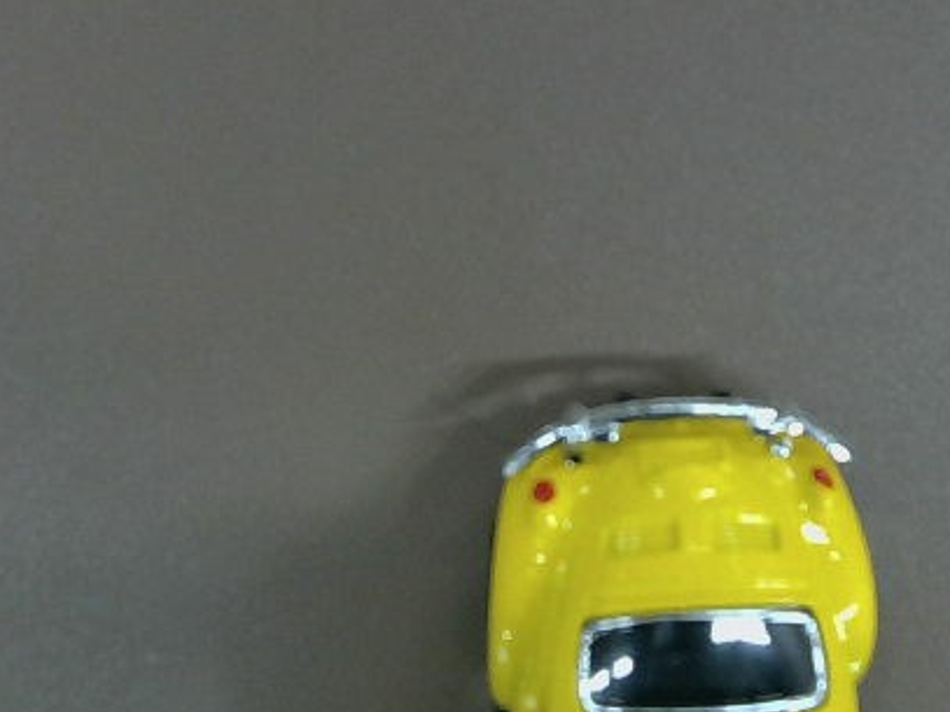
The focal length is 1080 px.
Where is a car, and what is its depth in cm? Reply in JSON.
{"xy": [682, 605], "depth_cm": 11.7}
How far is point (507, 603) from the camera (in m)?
0.12
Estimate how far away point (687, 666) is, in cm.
11.5
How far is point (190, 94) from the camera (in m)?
0.13
